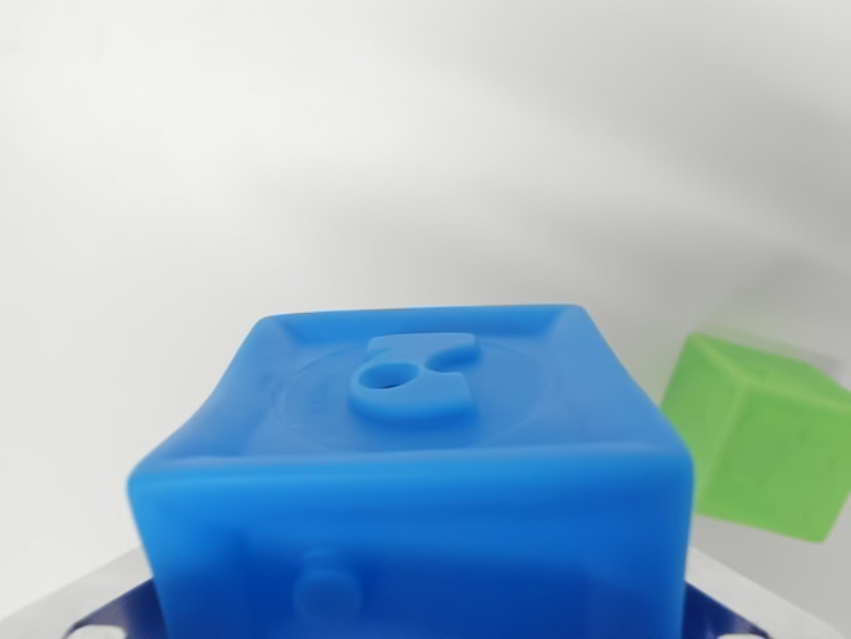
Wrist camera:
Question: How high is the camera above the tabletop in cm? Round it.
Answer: 27cm.

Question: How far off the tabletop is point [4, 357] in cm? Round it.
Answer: 0cm.

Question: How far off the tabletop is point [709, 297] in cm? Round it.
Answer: 0cm.

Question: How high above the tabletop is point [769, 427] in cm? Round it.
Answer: 5cm.

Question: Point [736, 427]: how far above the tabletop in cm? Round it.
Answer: 5cm.

